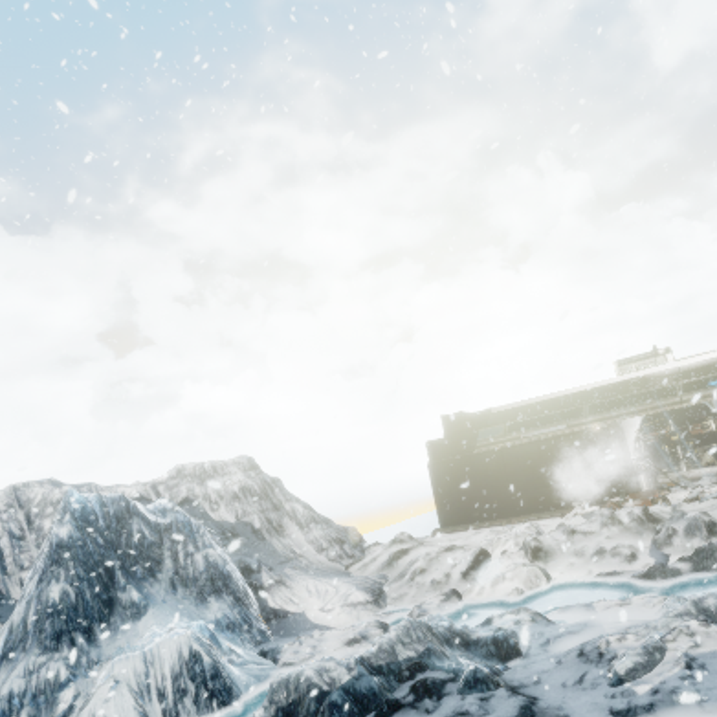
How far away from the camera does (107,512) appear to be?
66.4 ft

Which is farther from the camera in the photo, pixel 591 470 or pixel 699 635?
pixel 591 470

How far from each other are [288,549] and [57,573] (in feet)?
24.9

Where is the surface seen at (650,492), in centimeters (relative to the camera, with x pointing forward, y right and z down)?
(1977, 1021, 465)

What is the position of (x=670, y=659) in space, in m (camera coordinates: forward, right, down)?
(8.93, 4.82, 4.59)

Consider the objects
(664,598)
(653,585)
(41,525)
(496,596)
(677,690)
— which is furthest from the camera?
(41,525)

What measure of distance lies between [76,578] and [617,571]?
47.1ft

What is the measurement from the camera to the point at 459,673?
31.9 ft

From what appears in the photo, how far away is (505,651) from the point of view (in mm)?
11215

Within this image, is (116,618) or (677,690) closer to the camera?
(677,690)

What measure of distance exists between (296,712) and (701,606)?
703 cm

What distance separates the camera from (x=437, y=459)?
26111 millimetres

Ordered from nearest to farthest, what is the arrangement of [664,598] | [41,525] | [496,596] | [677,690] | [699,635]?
[677,690], [699,635], [664,598], [496,596], [41,525]

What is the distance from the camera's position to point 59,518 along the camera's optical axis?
1951 cm

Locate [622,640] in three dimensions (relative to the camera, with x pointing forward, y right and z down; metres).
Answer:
(9.91, 4.51, 4.74)

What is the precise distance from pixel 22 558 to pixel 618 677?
18.2m

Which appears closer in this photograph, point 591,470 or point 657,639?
point 657,639

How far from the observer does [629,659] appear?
907 centimetres

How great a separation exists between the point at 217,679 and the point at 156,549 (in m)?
7.24

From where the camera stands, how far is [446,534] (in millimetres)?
24363

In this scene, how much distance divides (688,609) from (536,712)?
368cm

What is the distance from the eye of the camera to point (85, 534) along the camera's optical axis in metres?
18.9

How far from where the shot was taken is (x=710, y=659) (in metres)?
8.65
